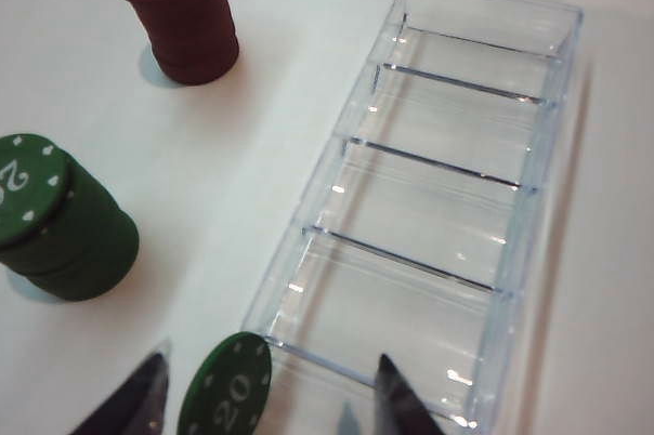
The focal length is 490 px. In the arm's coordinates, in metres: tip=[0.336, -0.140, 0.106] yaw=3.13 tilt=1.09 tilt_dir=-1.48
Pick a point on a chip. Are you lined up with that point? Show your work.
Chip: pixel (224, 403)
Where the gripper would land if lowered vertically: (330, 420)
Offset right in the image: about -0.025 m
Offset up in the image: about 0.002 m
Image right, in the arm's axes = (cos(yaw), sin(yaw)) = (cos(3.13), sin(3.13)) = (-1.000, 0.012)
Image up, in the arm's axes = (-sin(yaw), cos(yaw)) = (-0.012, -1.000)
Move = offset right * image right + offset up * image up = -0.025 * (-1.000, 0.012) + 0.002 * (-0.012, -1.000) = (0.025, -0.002) m
New position = tip + move = (0.336, -0.140) + (0.025, -0.002) = (0.361, -0.142) m
Length of the move = sqrt(0.025^2 + (-0.002)^2) = 0.025 m
Lined up (within 0.02 m)? 0.025 >= 0.02, so no
